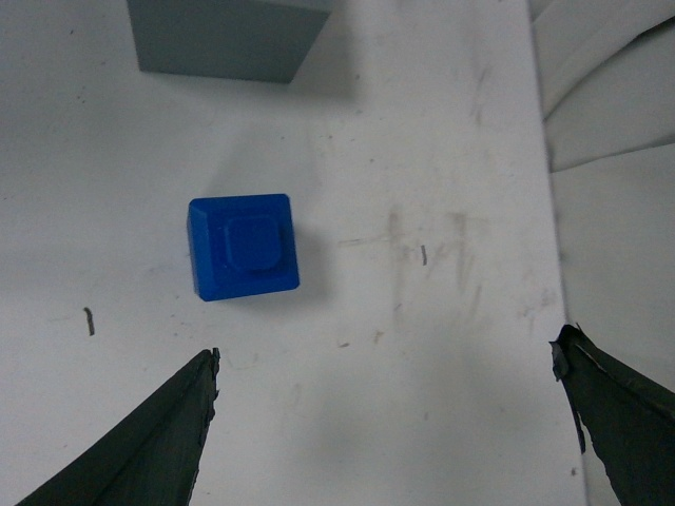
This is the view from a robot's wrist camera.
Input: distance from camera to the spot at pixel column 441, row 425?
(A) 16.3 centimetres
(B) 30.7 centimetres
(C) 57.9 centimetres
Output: B
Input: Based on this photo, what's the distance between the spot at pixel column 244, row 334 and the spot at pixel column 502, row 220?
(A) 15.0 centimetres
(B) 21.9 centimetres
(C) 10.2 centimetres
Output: B
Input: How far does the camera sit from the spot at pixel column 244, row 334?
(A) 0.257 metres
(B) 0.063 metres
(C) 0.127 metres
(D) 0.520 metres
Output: A
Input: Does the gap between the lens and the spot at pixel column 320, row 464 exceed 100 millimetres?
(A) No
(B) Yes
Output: B
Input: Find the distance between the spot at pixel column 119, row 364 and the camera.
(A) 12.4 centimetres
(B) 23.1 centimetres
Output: B
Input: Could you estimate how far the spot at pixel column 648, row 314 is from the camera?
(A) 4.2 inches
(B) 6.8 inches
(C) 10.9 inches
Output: C
